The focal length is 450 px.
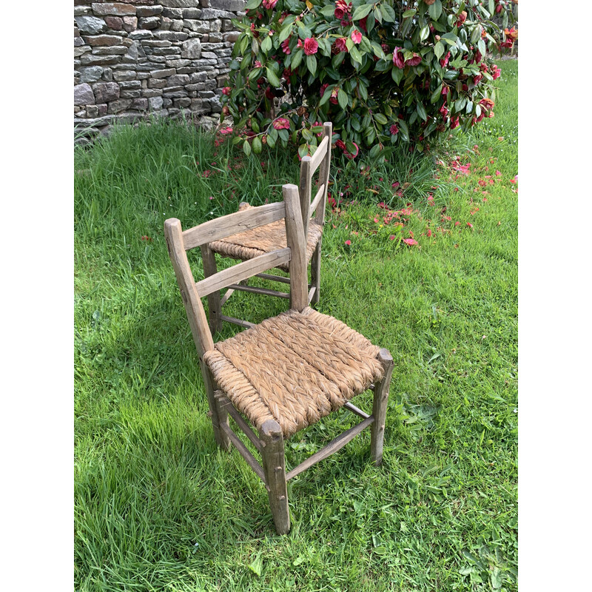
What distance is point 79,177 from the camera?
130 inches

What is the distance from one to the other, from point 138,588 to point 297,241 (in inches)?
51.5

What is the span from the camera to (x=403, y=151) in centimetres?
360

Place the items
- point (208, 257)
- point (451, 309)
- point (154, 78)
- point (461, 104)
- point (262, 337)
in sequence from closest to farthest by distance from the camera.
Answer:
point (262, 337), point (208, 257), point (451, 309), point (461, 104), point (154, 78)

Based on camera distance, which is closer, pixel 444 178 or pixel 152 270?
pixel 152 270

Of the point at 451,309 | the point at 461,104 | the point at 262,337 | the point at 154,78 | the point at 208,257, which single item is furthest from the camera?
the point at 154,78

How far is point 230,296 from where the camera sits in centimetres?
264

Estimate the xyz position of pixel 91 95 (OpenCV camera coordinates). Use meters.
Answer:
(-1.75, -1.71, 3.80)

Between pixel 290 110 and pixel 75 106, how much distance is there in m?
1.85

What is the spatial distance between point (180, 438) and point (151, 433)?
0.12 meters

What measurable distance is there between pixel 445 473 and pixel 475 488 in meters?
0.12

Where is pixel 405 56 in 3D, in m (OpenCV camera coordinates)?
(0.71, -1.55, 2.88)

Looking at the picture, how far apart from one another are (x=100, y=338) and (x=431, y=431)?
5.72 feet

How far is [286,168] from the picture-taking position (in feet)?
11.3

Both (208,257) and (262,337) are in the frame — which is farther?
(208,257)

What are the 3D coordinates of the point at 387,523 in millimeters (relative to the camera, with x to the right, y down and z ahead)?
(345, 859, 1684)

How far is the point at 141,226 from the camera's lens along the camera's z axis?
3.06 m

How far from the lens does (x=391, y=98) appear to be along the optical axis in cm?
333

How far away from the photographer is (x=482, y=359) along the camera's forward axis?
2332 mm

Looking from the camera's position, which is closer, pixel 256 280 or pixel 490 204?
pixel 256 280

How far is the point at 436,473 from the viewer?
184 centimetres

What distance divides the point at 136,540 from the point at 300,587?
59cm

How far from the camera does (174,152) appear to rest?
3467mm
